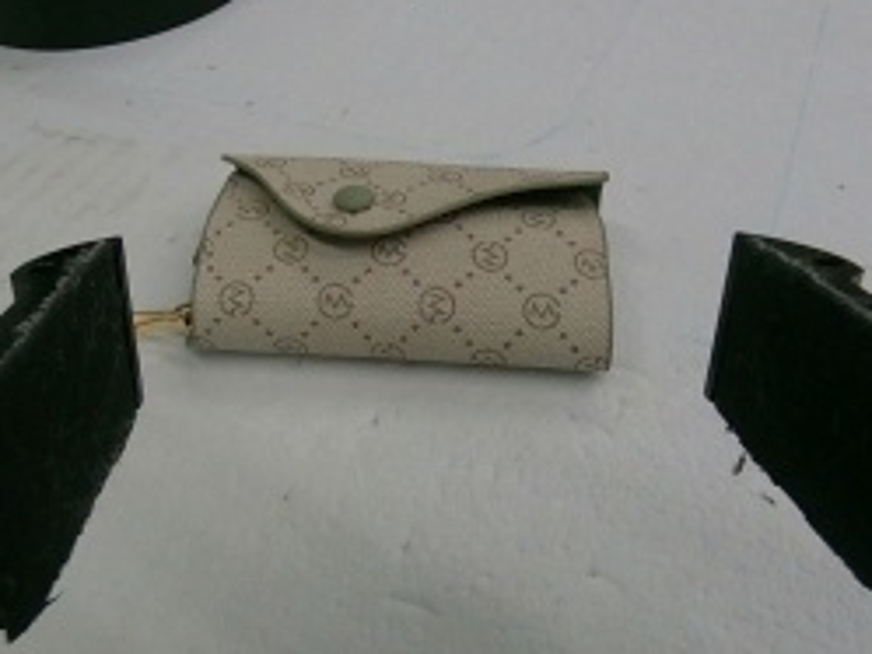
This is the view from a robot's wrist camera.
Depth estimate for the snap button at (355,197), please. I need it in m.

0.189 metres or so.

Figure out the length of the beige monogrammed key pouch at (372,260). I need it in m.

Maybe 0.098 metres.

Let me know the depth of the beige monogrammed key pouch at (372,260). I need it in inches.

It's 7.2 inches away.

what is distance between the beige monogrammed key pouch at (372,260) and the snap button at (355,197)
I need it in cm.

About 1.7 centimetres apart.

